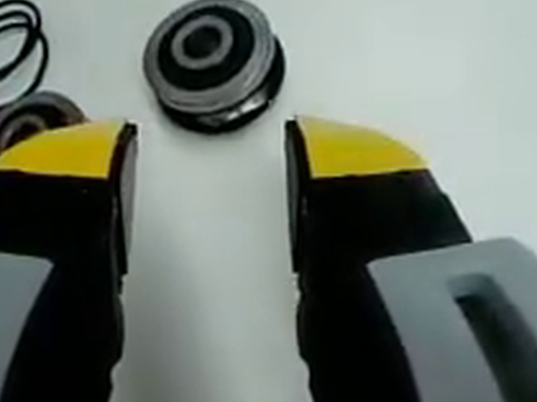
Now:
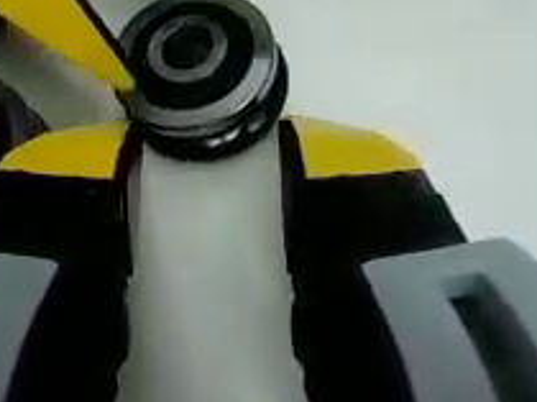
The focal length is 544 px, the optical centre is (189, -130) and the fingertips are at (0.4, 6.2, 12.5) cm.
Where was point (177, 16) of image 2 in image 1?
[195, 19]
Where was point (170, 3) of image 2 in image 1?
[189, 12]
